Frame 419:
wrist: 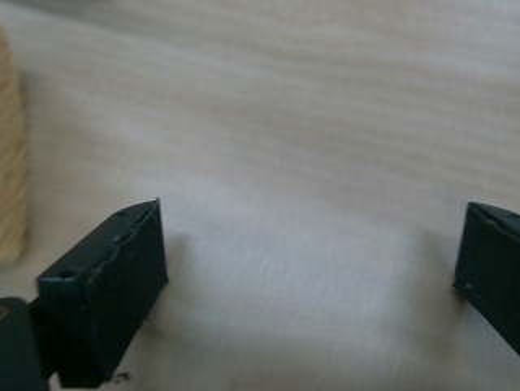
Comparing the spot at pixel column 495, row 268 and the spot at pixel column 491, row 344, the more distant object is the spot at pixel column 491, row 344.
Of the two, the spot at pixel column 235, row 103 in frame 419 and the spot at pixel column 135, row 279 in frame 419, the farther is the spot at pixel column 235, row 103 in frame 419.
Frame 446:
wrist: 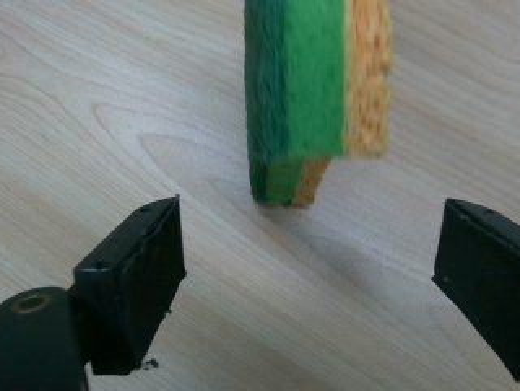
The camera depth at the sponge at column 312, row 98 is 6.5 centimeters.
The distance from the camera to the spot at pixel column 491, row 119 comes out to 16.2 centimeters.
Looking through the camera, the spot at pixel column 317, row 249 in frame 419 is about 10.5 centimeters away.
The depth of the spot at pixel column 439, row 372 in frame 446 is 14.0 centimeters.
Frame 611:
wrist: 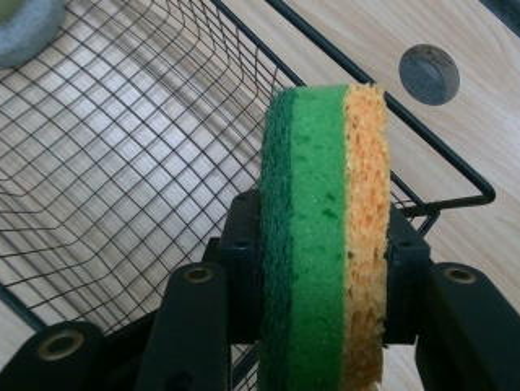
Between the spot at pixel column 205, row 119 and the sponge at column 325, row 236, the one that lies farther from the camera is the spot at pixel column 205, row 119.
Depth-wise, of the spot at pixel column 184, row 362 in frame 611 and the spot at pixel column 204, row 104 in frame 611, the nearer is the spot at pixel column 184, row 362 in frame 611.
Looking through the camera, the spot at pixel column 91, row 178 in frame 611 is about 21.7 centimeters away.
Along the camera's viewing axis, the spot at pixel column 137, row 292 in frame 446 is 7.3 centimeters out.
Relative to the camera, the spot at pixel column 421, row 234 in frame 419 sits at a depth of 10.6 centimeters.
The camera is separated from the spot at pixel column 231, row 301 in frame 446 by 14.9 centimeters.
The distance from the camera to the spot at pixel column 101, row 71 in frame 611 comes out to 22.8 centimeters.
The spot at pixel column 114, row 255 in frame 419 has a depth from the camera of 6.9 centimeters.
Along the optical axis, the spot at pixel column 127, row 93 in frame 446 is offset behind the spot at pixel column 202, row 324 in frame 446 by 2.3 centimeters.
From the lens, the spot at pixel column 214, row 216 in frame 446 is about 15.7 centimeters away.
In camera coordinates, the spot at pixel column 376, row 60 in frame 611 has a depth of 25.3 centimeters.
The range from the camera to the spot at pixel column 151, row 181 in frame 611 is 22.0 centimeters.
